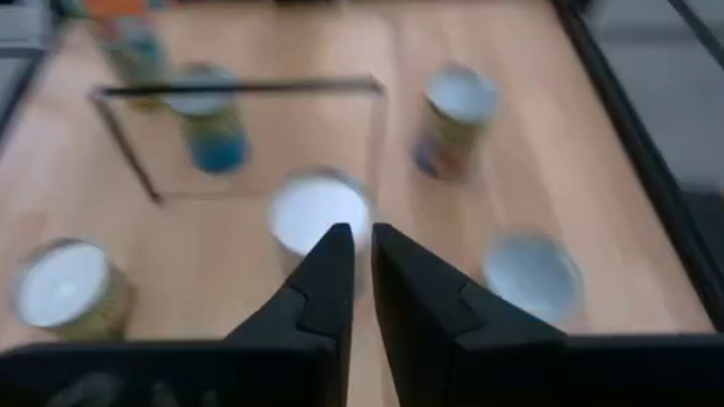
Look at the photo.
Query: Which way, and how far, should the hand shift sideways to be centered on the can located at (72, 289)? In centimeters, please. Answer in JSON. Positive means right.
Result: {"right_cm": -19}
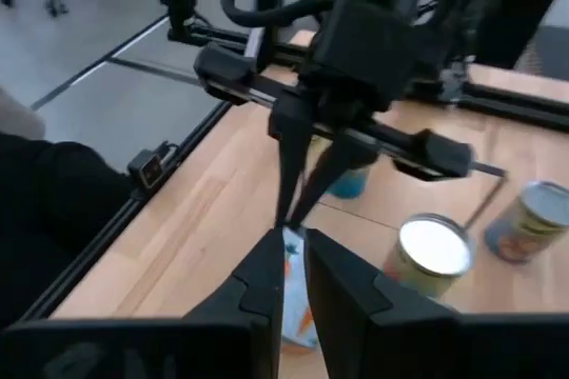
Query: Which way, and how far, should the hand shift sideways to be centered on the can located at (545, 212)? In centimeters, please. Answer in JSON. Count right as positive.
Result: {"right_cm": 32}
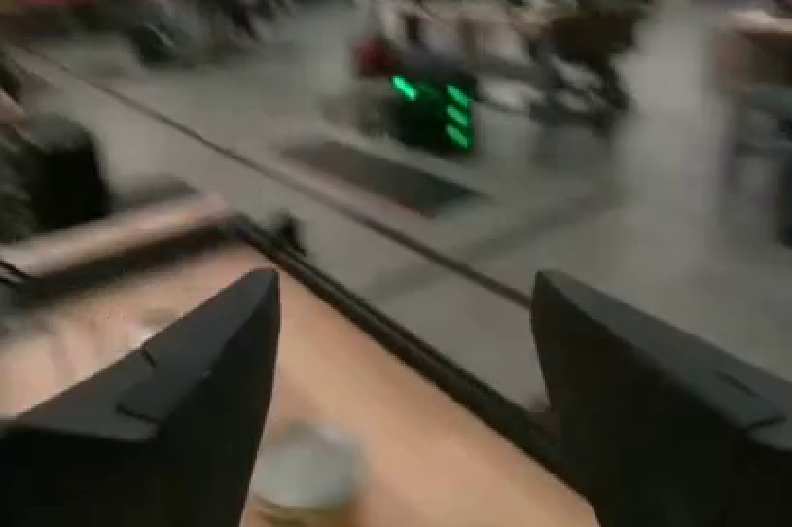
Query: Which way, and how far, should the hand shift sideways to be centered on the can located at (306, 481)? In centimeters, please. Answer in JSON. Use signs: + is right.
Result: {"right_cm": -3}
